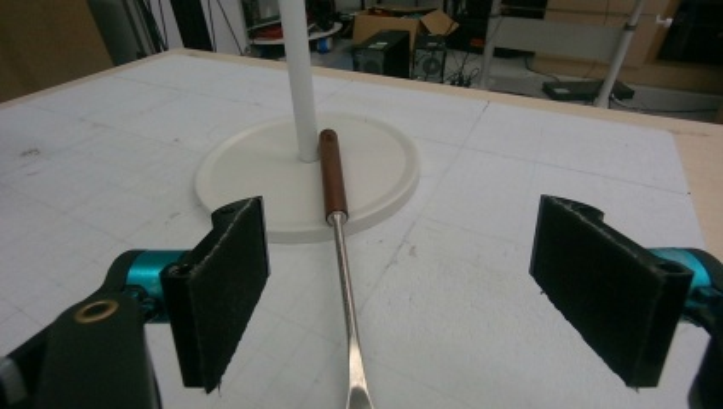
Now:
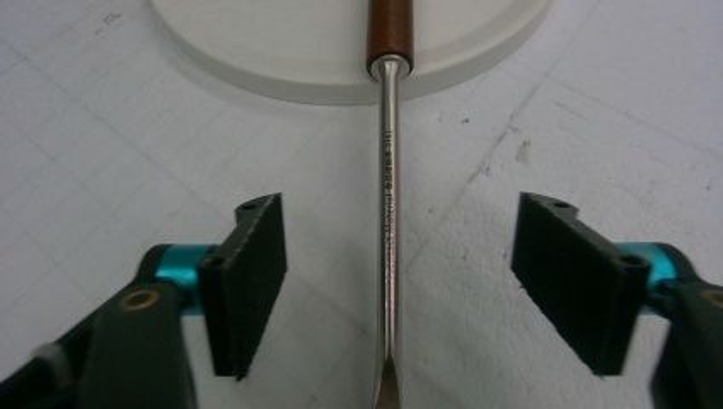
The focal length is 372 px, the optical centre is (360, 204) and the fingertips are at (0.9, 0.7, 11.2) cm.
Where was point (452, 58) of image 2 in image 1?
[368, 212]
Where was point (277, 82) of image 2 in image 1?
[276, 234]
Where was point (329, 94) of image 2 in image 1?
[305, 237]
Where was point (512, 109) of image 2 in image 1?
[404, 233]
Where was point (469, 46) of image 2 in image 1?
[376, 206]
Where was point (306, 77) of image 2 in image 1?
[292, 229]
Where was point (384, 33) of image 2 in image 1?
[332, 199]
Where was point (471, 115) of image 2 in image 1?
[383, 238]
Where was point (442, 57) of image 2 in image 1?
[364, 212]
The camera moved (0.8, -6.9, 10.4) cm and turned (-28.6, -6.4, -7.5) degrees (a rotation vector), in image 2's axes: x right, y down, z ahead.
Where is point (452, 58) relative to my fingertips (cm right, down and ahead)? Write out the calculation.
In image 1: (368, 212)
Lens distortion: small
Corrected for the turn = (368, 212) rotated by (28.6, 6.4, 7.5) degrees = (427, 15)
Disparity in y = 15 - 58 = -43 px
Pixels from centre = 15 - 204 = -189 px
Depth = (focal length · move down - pixels from centre · move ahead) / disparity = (372 · (-6.9) - (-189) · 10.4) / (-43) = (-2566.8 - (-1965.6)) / (-43) = -601.2 / (-43) = 14.0 cm
Right of the camera = (x - centre x) · depth / focal length = (452 - 360) · 14.0 / 372 = 3.5 cm
Down from the camera = (y - centre y) · depth / focal length = (58 - 204) · 14.0 / 372 = -5.5 cm
From the fingertips = (right, down, depth) - fingertips = (3.5, -5.5, 14.0) - (0.9, 0.7, 11.2) = (2.6, -6.2, 2.8) cm
Would closing now pinch that exact spot? no
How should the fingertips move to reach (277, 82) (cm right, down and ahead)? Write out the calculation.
In image 1: (276, 234)
Lens distortion: small
Corrected for the turn = (276, 234) rotated by (28.6, 6.4, 7.5) degrees = (323, 30)
Disparity in y = 30 - 82 = -52 px
Pixels from centre = 30 - 204 = -174 px
Depth = (focal length · move down - pixels from centre · move ahead) / disparity = (372 · (-6.9) - (-174) · 10.4) / (-52) = (-2566.8 - (-1809.6)) / (-52) = -757.2 / (-52) = 14.6 cm
Right of the camera = (x - centre x) · depth / focal length = (277 - 360) · 14.6 / 372 = -3.3 cm
Down from the camera = (y - centre y) · depth / focal length = (82 - 204) · 14.6 / 372 = -4.8 cm
From the fingertips = (right, down, depth) - fingertips = (-3.3, -4.8, 14.6) - (0.9, 0.7, 11.2) = (-4.2, -5.5, 3.4) cm
Would closing now pinch that exact spot? no
